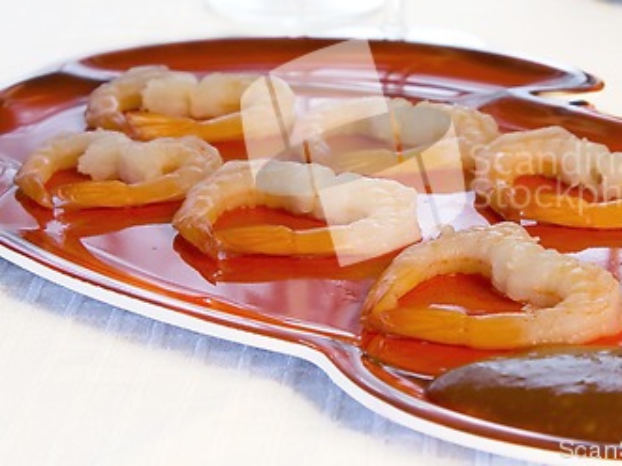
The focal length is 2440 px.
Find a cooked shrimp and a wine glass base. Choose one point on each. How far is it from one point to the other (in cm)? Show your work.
Cooked shrimp: at (512, 273), depth ≈ 61.0 cm
Wine glass base: at (295, 2), depth ≈ 93.5 cm
Gap across the image ≈ 11.7 cm
Depth gap = 93.5 − 61.0 = 32.5 cm
Distance = √(gap across the image² + depth gap²) = √(11.7² + 32.5²) = 34.5 cm
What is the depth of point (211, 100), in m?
0.746
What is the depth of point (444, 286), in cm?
61.9
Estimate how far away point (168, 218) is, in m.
0.664
